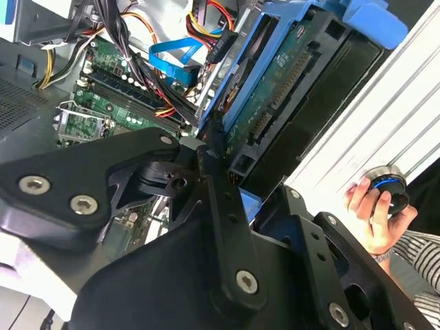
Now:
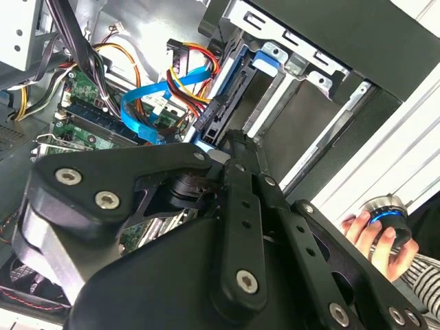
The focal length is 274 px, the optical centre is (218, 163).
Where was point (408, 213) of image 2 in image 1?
[407, 182]
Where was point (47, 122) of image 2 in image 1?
[67, 92]
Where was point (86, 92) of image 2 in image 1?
[106, 61]
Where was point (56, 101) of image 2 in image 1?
[77, 71]
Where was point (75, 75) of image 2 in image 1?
[96, 45]
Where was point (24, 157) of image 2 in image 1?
[47, 123]
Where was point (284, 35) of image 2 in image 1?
out of view
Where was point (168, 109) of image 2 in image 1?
hidden
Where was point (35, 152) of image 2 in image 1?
[57, 119]
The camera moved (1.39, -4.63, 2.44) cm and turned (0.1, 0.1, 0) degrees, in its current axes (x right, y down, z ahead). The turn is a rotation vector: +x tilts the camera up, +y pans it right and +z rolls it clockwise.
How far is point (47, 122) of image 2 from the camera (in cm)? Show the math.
Same point in image 1: (67, 92)
Lens distortion: small
Without the rotation = (67, 92) rotated by (-0.1, -0.1, 0) degrees = (66, 92)
Disparity in y = 92 - 122 = -30 px
Pixels from centre = 92 - 163 = -71 px
Depth = (focal length × move down - pixels from centre × move ahead) / disparity = (274 × (-4.63) - (-71) × 2.44) / (-30) = (-1268.62 - (-173.24)) / (-30) = -1095.38 / (-30) = 36.5 cm
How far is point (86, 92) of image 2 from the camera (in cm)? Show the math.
Same point in image 1: (106, 61)
Lens distortion: small
Without the rotation = (106, 61) rotated by (-0.1, -0.1, 0) degrees = (106, 61)
Disparity in y = 61 - 92 = -31 px
Pixels from centre = 61 - 163 = -102 px
Depth = (focal length × move down - pixels from centre × move ahead) / disparity = (274 × (-4.63) - (-102) × 2.44) / (-31) = (-1268.62 - (-248.88)) / (-31) = -1019.74 / (-31) = 32.9 cm
